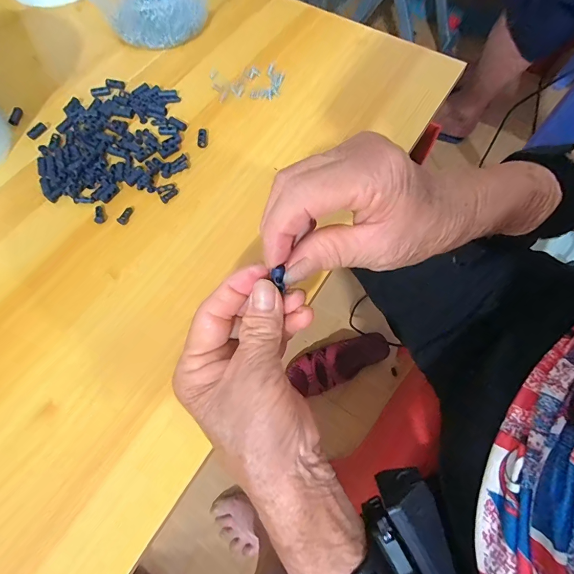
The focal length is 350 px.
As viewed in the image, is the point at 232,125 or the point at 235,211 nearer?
the point at 235,211

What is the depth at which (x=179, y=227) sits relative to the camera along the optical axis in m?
0.298

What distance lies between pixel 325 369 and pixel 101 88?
561 mm

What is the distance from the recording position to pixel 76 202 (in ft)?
1.006

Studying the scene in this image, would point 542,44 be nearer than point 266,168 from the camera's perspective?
No

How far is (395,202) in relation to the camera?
0.571ft

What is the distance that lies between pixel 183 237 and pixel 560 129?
33.46 inches

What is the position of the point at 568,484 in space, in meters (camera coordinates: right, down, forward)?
(0.153, 0.108, 0.192)

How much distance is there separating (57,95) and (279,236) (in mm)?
351

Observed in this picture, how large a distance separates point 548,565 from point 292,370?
532 millimetres

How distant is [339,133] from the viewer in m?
0.351

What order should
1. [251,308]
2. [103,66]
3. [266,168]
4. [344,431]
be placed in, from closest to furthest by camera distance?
[251,308] → [266,168] → [103,66] → [344,431]

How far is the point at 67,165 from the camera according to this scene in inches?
12.44

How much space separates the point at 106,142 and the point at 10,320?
17.8 centimetres

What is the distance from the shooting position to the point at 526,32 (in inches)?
28.21

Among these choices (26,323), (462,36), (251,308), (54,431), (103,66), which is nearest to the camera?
(251,308)

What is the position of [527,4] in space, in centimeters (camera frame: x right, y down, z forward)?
(45.4, -53.4, 66.5)

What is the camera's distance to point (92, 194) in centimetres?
30.8

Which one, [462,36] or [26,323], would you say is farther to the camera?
[462,36]

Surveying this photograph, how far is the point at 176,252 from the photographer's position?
289mm

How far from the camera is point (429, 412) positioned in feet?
1.316

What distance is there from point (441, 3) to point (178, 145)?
1.091 metres

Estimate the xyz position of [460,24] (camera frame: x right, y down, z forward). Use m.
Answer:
(0.528, -0.797, 1.070)
